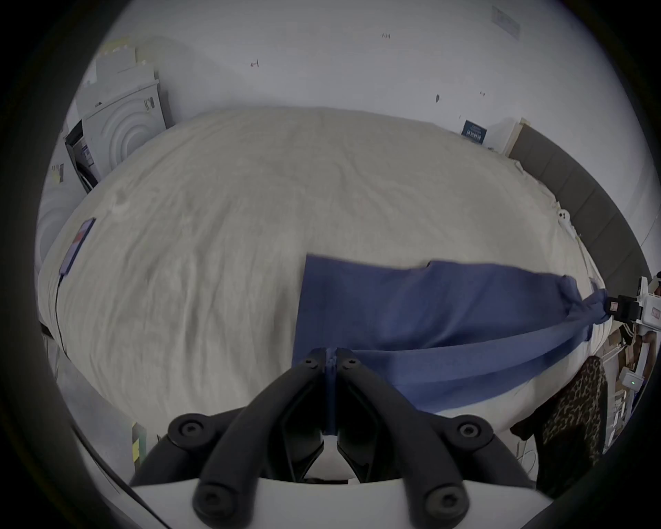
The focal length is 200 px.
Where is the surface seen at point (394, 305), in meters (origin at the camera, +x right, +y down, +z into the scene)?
(0.062, 0.040, 0.183)

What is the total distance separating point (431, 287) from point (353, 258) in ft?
0.31

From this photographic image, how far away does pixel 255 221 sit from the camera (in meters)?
0.23

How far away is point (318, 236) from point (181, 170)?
365 mm

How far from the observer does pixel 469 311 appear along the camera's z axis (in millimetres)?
183

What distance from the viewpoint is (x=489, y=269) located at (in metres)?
0.22

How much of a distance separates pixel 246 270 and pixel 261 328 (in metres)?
0.07

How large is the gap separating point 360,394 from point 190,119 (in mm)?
1297

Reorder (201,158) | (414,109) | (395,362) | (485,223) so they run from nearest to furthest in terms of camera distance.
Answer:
(395,362) < (485,223) < (201,158) < (414,109)

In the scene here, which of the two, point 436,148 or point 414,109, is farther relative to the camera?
point 414,109

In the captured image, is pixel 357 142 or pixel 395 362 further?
pixel 357 142

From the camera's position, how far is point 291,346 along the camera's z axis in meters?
0.16

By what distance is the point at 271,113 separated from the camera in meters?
0.60

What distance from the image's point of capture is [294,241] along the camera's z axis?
0.22 meters

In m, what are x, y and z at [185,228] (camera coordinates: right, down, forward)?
(-0.202, -0.051, 0.220)

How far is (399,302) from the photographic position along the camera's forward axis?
18.5 centimetres

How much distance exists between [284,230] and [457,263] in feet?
0.75

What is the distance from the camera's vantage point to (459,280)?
0.21m

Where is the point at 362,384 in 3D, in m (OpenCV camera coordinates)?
(0.013, 0.050, 0.071)

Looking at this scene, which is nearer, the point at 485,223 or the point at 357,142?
the point at 485,223

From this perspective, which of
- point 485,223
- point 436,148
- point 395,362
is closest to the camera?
point 395,362

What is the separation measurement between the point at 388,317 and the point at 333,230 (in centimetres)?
12.3

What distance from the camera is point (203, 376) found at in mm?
129
